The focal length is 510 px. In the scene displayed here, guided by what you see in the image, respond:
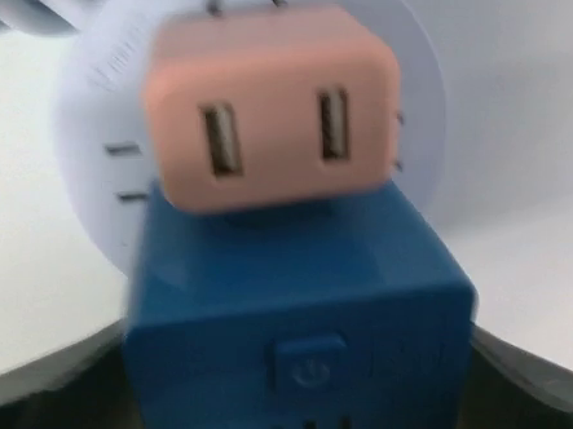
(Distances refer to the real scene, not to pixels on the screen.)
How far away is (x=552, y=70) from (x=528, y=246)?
78 millimetres

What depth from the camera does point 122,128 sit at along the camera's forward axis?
150mm

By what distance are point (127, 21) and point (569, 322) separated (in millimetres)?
242

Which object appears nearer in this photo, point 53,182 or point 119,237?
point 119,237

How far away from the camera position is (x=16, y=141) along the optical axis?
7.05 inches

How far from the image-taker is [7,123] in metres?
0.18

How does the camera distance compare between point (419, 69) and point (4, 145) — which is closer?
point (419, 69)

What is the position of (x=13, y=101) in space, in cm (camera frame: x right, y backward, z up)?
(-9.2, -17.3, 3.9)

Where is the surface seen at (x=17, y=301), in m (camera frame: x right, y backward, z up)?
(-0.111, -0.207, -0.036)

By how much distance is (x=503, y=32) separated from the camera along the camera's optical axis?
7.15 inches

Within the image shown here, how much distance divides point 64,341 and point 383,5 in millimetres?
186

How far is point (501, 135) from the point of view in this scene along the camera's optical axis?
19.9 cm

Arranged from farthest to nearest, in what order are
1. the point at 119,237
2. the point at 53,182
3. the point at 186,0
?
the point at 53,182, the point at 119,237, the point at 186,0

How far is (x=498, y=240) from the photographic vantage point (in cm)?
22.2

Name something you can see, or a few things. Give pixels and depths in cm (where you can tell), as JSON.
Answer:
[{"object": "pink adapter", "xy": [269, 107]}, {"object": "blue cube socket", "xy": [263, 282]}, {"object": "round white socket", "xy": [418, 88], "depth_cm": 15.2}]

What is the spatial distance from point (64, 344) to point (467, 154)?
19.0 centimetres

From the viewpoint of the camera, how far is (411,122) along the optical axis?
15.6 cm

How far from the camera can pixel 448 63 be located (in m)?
0.18
